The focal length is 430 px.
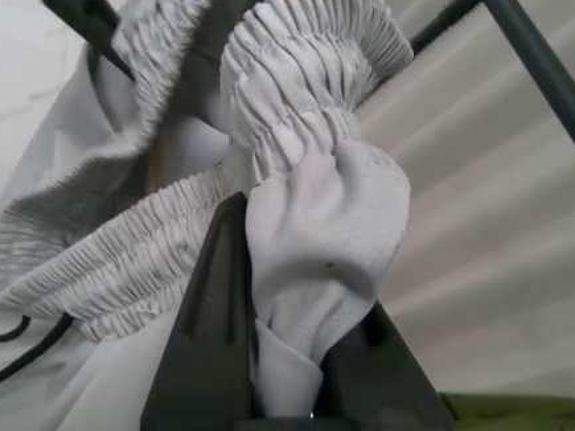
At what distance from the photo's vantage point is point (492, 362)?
1050 mm

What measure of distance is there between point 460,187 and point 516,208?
0.15 m

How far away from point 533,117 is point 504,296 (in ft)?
1.42

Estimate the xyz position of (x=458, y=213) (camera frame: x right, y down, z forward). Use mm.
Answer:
(446, -5, 1193)

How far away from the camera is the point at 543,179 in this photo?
105.4 cm

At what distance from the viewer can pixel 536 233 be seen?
3.417 feet

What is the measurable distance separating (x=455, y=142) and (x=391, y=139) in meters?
0.20

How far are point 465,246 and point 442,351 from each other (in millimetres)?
276

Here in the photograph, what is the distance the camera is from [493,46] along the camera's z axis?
3.853 ft

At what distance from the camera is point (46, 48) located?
146.5cm

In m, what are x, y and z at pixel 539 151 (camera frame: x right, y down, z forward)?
(0.581, -0.149, 1.071)

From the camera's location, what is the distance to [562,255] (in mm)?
990

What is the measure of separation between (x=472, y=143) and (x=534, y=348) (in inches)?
20.61

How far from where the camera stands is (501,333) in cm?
104.9

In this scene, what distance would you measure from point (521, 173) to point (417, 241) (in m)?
0.31

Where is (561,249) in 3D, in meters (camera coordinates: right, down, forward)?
(0.586, 0.074, 0.995)

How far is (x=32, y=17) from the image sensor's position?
1.48 m

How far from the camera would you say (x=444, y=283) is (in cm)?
117.9
